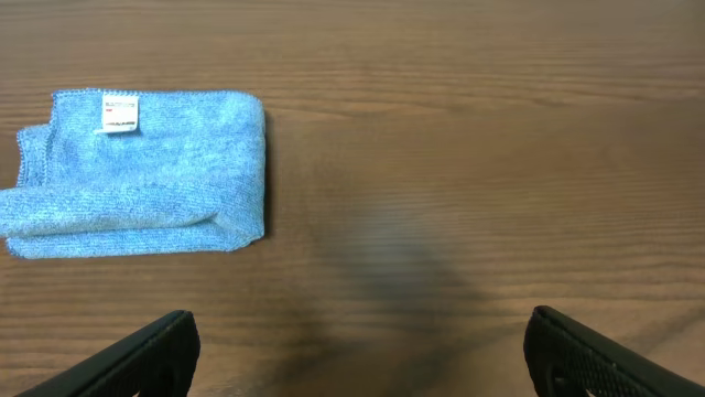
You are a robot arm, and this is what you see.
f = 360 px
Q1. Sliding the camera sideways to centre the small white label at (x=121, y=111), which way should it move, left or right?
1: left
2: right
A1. 1

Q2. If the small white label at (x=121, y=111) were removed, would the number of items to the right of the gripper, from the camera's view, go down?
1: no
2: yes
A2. 1

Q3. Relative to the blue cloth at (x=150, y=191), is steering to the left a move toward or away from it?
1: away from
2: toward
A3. 2

